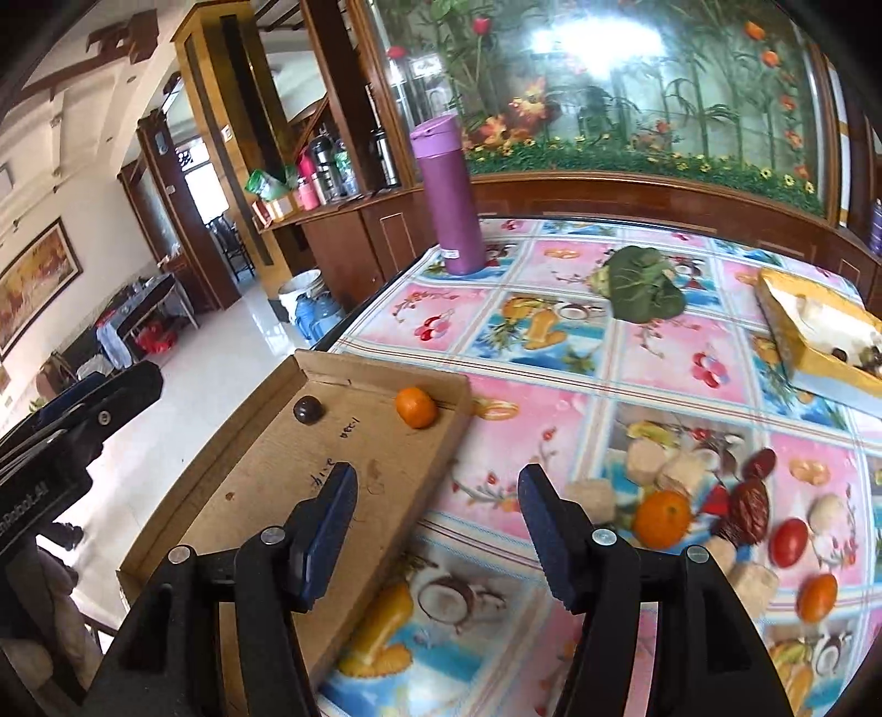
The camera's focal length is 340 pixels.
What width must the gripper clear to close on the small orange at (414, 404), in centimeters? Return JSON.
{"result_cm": 3.5}
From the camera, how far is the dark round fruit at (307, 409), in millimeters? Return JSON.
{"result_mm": 290}
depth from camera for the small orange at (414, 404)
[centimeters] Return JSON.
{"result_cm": 25.3}
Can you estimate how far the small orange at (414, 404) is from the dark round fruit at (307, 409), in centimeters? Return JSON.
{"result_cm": 10.7}
